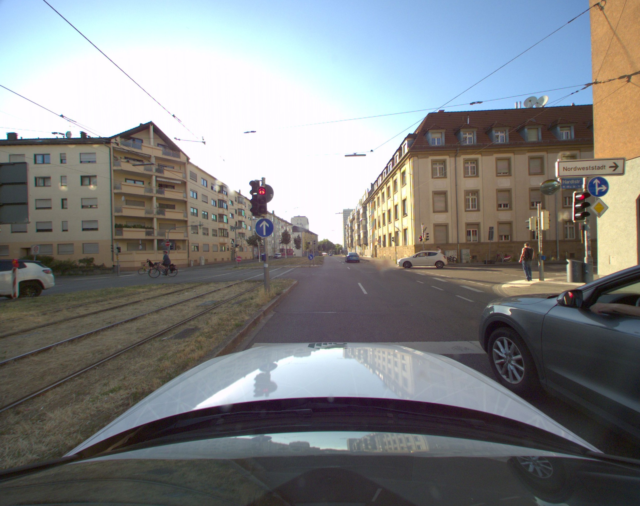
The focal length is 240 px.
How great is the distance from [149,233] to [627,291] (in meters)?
38.3

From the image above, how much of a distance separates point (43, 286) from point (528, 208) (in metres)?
36.5

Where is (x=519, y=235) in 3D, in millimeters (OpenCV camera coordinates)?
(20024, -1639, 24625)

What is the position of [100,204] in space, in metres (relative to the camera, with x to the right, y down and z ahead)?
(-27.70, -5.75, 29.59)

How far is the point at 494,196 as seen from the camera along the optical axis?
81.2 ft

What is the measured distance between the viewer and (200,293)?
914 centimetres

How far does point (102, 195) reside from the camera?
29574 millimetres

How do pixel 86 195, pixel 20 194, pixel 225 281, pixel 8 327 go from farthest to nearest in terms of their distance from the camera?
pixel 86 195, pixel 225 281, pixel 20 194, pixel 8 327

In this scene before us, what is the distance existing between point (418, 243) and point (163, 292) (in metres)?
22.5

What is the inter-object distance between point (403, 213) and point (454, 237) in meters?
6.25

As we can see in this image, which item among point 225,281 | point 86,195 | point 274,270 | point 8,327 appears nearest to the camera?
point 8,327

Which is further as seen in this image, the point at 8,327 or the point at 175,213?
the point at 175,213

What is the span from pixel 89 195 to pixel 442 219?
41.8 metres

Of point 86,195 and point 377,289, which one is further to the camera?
point 86,195

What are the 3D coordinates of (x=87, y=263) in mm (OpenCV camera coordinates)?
(-26567, 1346, 26812)

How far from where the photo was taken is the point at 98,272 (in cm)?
2608

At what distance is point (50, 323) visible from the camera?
552cm

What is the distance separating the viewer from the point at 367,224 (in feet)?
171

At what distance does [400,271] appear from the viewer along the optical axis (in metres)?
17.2

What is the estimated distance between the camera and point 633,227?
7.49m

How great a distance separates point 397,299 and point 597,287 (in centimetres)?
578

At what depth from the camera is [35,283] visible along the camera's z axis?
9.88 metres

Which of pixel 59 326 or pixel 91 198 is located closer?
pixel 59 326
